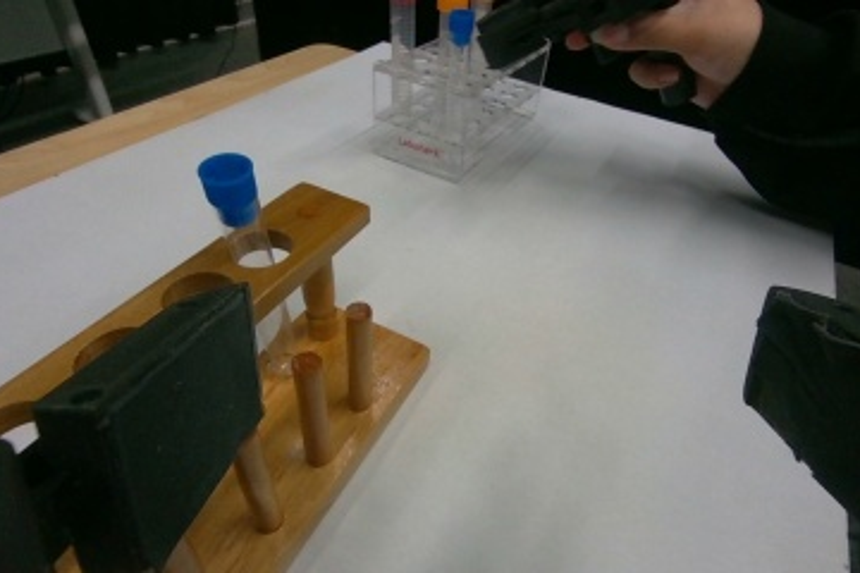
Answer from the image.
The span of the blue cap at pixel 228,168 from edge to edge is 1.4 centimetres.
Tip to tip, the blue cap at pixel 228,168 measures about 2.3 centimetres.
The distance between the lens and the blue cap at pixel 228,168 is 15.9 centimetres.
